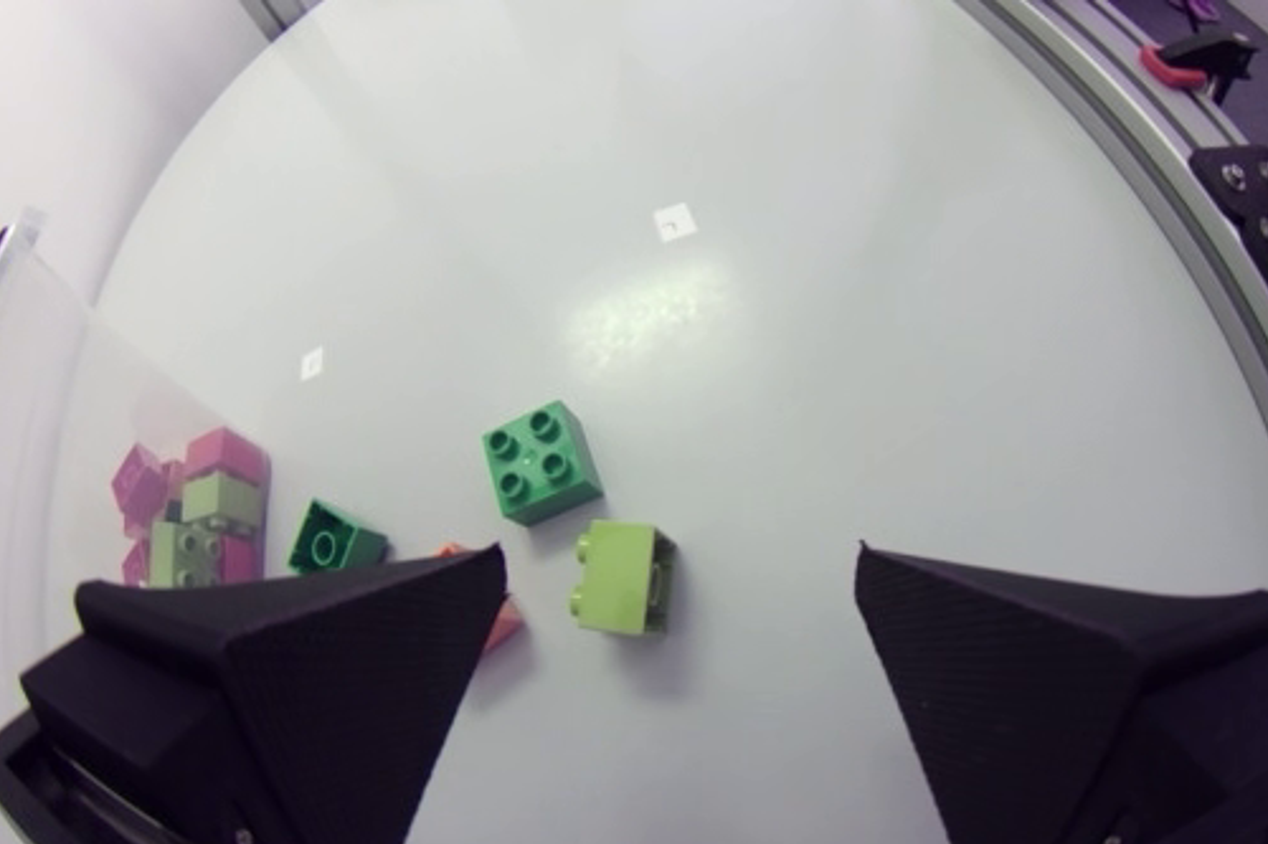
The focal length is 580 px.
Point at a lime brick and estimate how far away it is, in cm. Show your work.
Position in the image: (622, 576)
Opposite edges: (613, 635), (630, 522)
Size in pixels = √((630 - 613)² + (635 - 522)²) = 114 px
Physical size ≈ 3.2 cm
Distance from the camera = focal length · physical size / size in pixels = 580 · 3.2 / 114 = 16.3 cm
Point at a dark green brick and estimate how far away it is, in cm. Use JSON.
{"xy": [336, 538], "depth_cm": 19.0}
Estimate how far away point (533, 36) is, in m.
0.33
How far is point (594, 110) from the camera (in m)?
0.28
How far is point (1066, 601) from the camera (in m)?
0.06
